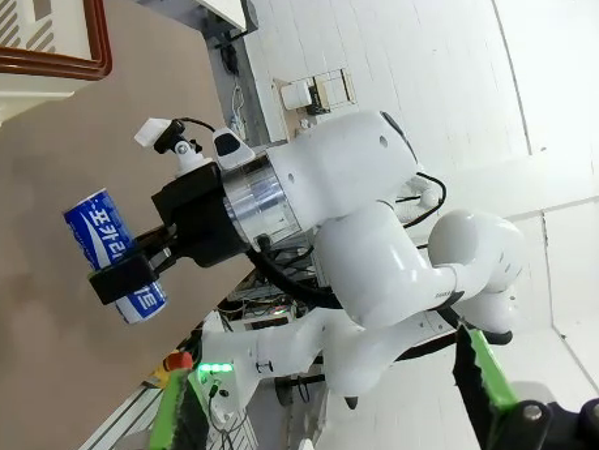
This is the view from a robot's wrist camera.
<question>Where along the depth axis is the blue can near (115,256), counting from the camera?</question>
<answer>Looking through the camera, the blue can near (115,256) is about 0.43m away.</answer>
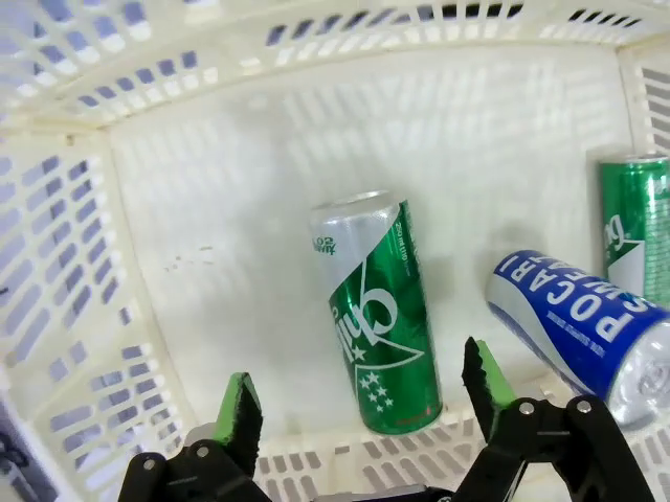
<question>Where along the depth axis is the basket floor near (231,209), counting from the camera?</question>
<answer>Looking through the camera, the basket floor near (231,209) is about 0.22m away.</answer>
